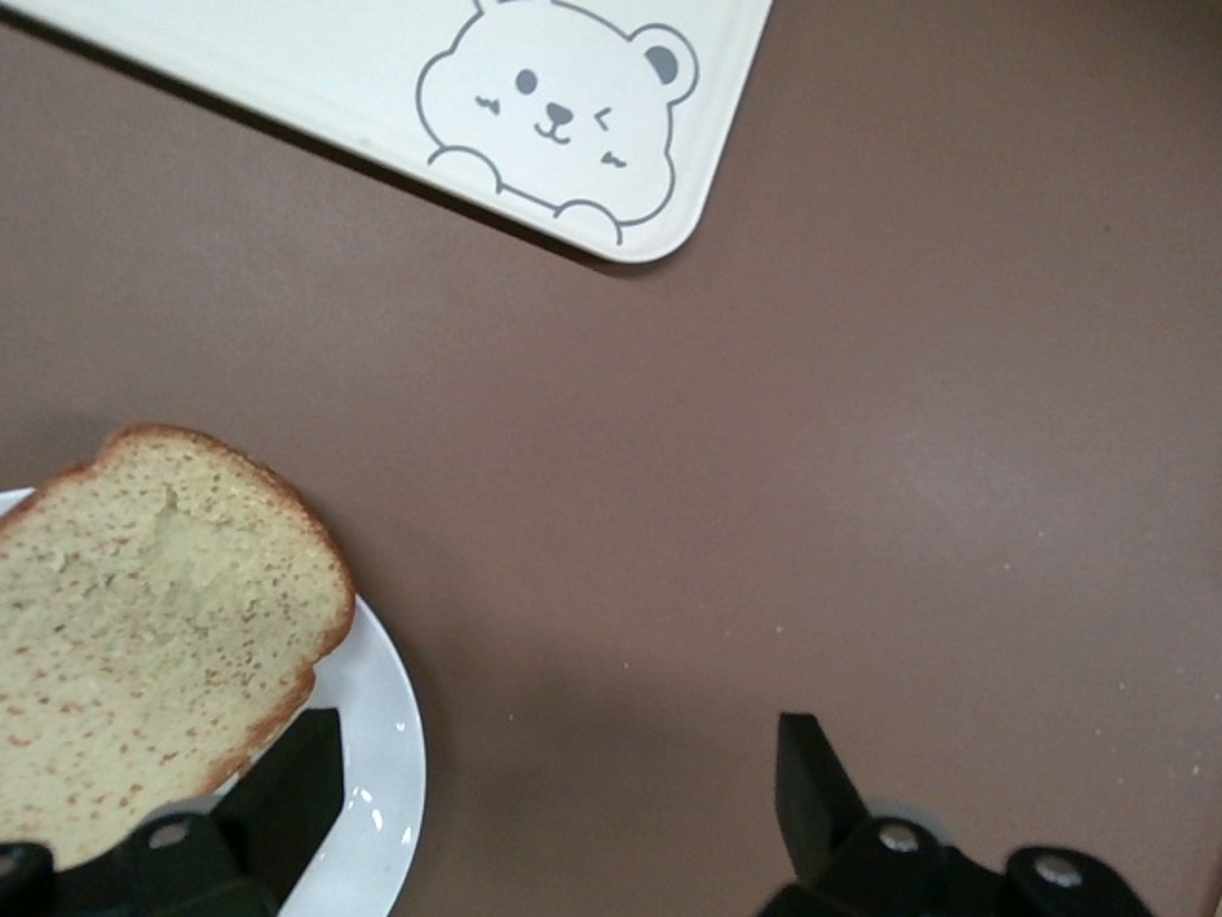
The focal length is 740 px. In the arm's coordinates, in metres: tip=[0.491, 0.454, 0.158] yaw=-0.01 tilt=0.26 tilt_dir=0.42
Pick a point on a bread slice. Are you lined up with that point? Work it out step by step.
Bread slice: pixel (176, 593)
Where the gripper would land: (500, 596)
Gap right in the image ~ -0.110 m
Gap up in the image ~ 0.018 m
Image right, in the arm's axes = (cos(yaw), sin(yaw)) = (cos(-0.01), sin(-0.01)) = (1.000, -0.010)
Image up, in the arm's axes = (-sin(yaw), cos(yaw)) = (0.010, 1.000)
Move = gap right * image right + gap up * image up = -0.110 * (1.000, -0.010) + 0.018 * (0.010, 1.000) = (-0.110, 0.019) m
Goal = tip + move = (0.491, 0.454) + (-0.110, 0.019) = (0.381, 0.473) m
Distance to move = sqrt((-0.110)**2 + 0.019**2) = 0.112 m
Lined up (within 0.02 m)? 0.112 >= 0.02, so no
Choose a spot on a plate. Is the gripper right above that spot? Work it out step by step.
Plate: pixel (358, 870)
Where the gripper would land: (500, 596)
Gap right in the image ~ -0.059 m
Gap up in the image ~ -0.099 m
Image right, in the arm's axes = (cos(yaw), sin(yaw)) = (cos(-0.01), sin(-0.01)) = (1.000, -0.010)
Image up, in the arm's axes = (-sin(yaw), cos(yaw)) = (0.010, 1.000)
Move = gap right * image right + gap up * image up = -0.059 * (1.000, -0.010) + (-0.099) * (0.010, 1.000) = (-0.060, -0.098) m
Goal = tip + move = (0.491, 0.454) + (-0.060, -0.098) = (0.431, 0.356) m
Distance to move = sqrt((-0.060)**2 + (-0.098)**2) = 0.115 m
Lined up (within 0.02 m)? 0.115 >= 0.02, so no
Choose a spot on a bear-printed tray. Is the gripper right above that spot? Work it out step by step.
Bear-printed tray: pixel (569, 115)
Where the gripper would land: (500, 596)
Gap right in the image ~ 0.032 m
Gap up in the image ~ 0.208 m
Image right, in the arm's axes = (cos(yaw), sin(yaw)) = (cos(-0.01), sin(-0.01)) = (1.000, -0.010)
Image up, in the arm's axes = (-sin(yaw), cos(yaw)) = (0.010, 1.000)
Move = gap right * image right + gap up * image up = 0.032 * (1.000, -0.010) + 0.208 * (0.010, 1.000) = (0.034, 0.208) m
Goal = tip + move = (0.491, 0.454) + (0.034, 0.208) = (0.525, 0.662) m
Distance to move = sqrt(0.034**2 + 0.208**2) = 0.211 m
Lined up (within 0.02 m)? 0.211 >= 0.02, so no
